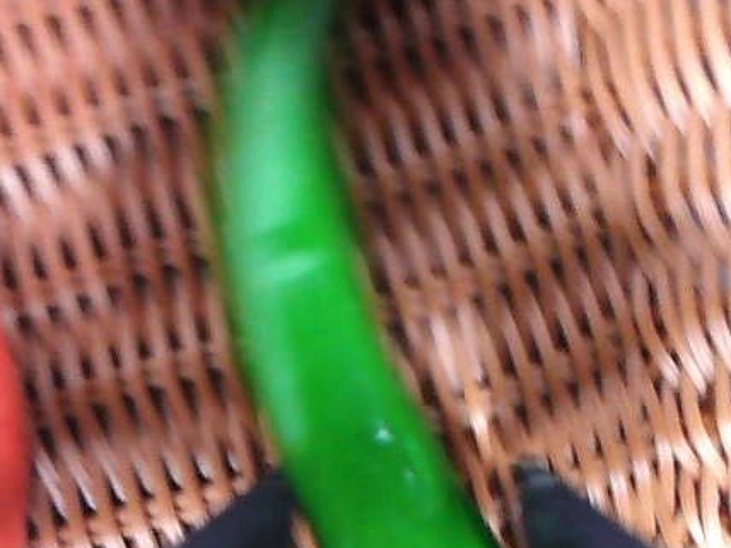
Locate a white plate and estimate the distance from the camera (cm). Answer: Not in frame
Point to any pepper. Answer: 311,340
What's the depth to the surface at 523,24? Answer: Roughly 14.1 centimeters
